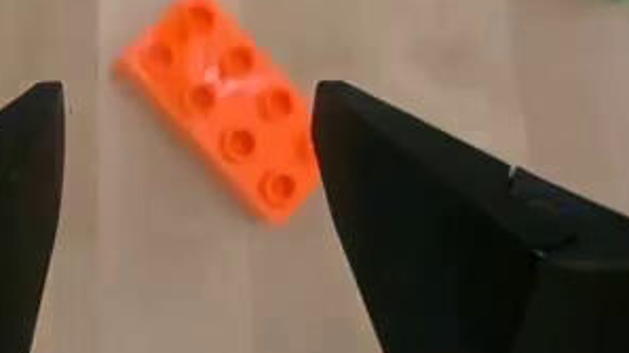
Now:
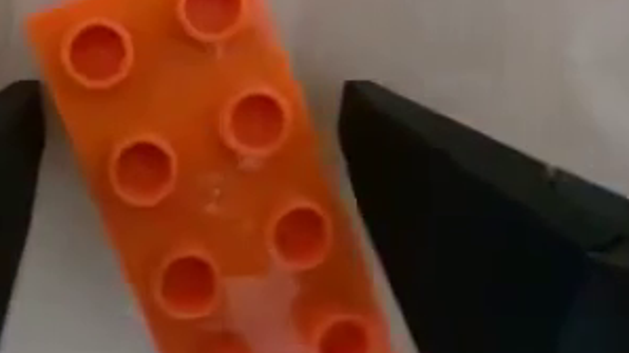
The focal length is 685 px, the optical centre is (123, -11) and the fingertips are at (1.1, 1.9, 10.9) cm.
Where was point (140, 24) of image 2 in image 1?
[174, 39]
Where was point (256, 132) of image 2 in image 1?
[235, 66]
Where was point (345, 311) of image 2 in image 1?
[285, 169]
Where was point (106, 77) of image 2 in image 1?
[167, 64]
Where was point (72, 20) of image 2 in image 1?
[142, 46]
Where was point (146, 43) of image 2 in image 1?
[178, 45]
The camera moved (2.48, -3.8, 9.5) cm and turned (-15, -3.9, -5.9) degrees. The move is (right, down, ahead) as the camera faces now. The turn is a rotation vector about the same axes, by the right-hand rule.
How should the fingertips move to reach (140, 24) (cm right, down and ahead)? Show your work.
In image 1: (174, 39)
Lens distortion: small
Without the rotation = (174, 39) rotated by (15, 3.9, 5.9) degrees = (226, -134)
Parallax in y = -134 - 24 = -158 px
Pixels from centre = -134 - (-11) = -123 px
Depth = (focal length * move down - pixels from centre * move ahead) / parallax = (685 * (-3.8) - (-123) * 9.5) / (-158) = (-2603 - (-1168.5)) / (-158) = -1434.5 / (-158) = 9.1 cm
Right of the camera = (x - centre x) * depth / focal length = (140 - 123) * 9.1 / 685 = 0.2 cm
Down from the camera = (y - centre y) * depth / focal length = (24 - (-11)) * 9.1 / 685 = 0.5 cm
From the fingertips = (right, down, depth) - fingertips = (0.2, 0.5, 9.1) - (1.1, 1.9, 10.9) = (-0.9, -1.4, -1.8) cm
Is that point where the fingertips would close? no
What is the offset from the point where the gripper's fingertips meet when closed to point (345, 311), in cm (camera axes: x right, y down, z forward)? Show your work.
In image 1: (285, 169)
Lens distortion: small
Without the rotation = (285, 169) rotated by (15, 3.9, 5.9) degrees = (318, 5)
Parallax in y = 5 - 311 = -306 px
Pixels from centre = 5 - (-11) = 16 px
Depth = (focal length * move down - pixels from centre * move ahead) / parallax = (685 * (-3.8) - 16 * 9.5) / (-306) = (-2603 - 152) / (-306) = -2755 / (-306) = 9.0 cm
Right of the camera = (x - centre x) * depth / focal length = (345 - 123) * 9.0 / 685 = 2.9 cm
Down from the camera = (y - centre y) * depth / focal length = (311 - (-11)) * 9.0 / 685 = 4.2 cm
From the fingertips = (right, down, depth) - fingertips = (2.9, 4.2, 9.0) - (1.1, 1.9, 10.9) = (1.8, 2.3, -1.9) cm
Is that point where the fingertips would close? maybe
